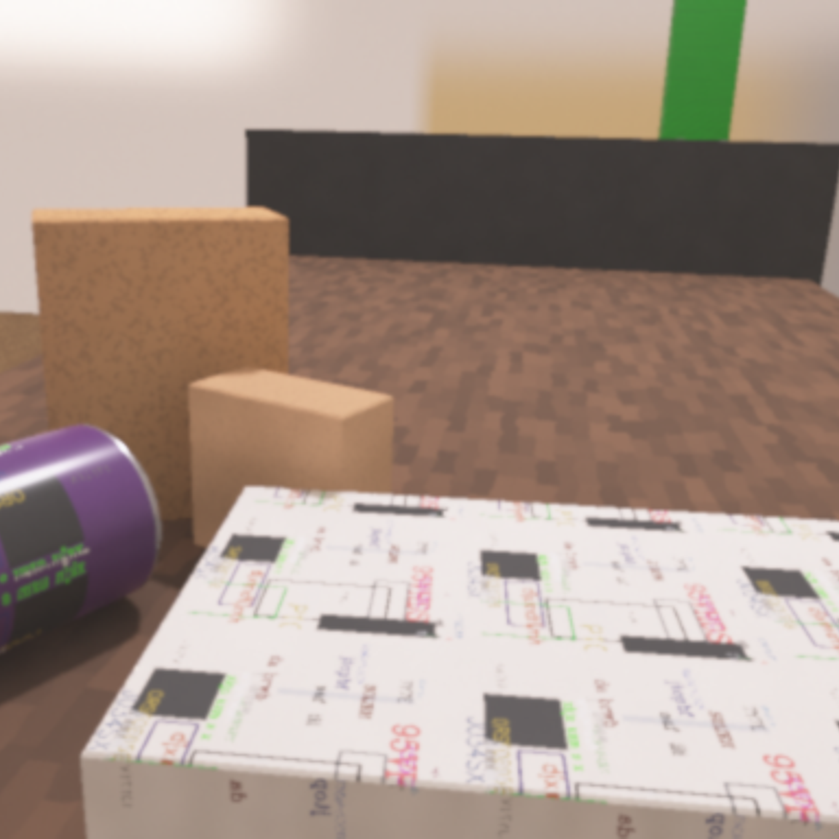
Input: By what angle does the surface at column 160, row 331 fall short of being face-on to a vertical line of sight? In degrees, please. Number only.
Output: 90
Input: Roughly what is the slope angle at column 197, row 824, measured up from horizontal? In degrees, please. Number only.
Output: 90
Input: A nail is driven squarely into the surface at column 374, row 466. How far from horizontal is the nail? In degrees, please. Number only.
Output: 0
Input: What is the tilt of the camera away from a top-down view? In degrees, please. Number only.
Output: 73
